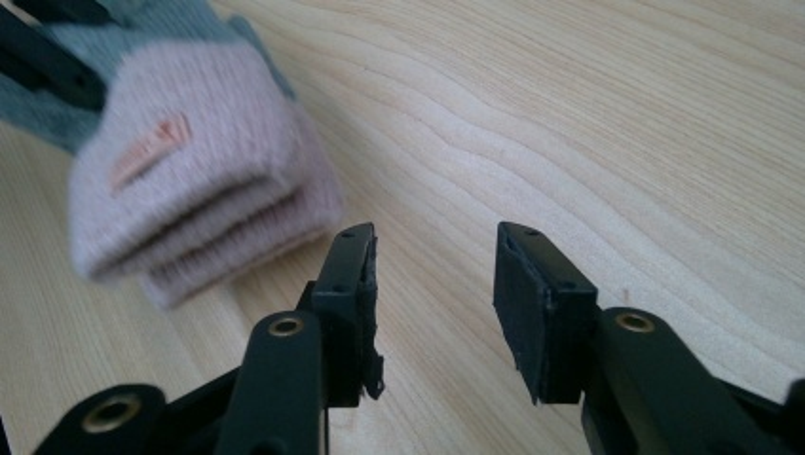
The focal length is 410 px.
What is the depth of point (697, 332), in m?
0.135
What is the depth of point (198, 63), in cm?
13.7
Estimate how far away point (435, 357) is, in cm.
15.0
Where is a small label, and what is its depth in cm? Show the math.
Location: (166, 137)
Endpoints: (110, 176), (186, 123)
Apparent span = sqrt((186 - 110)^2 + (176 - 123)^2) = 93 px
Real span ≈ 2.8 cm
Distance from the camera = focal length * real span / apparent span = 410 * 2.8 / 93 = 12.3 cm
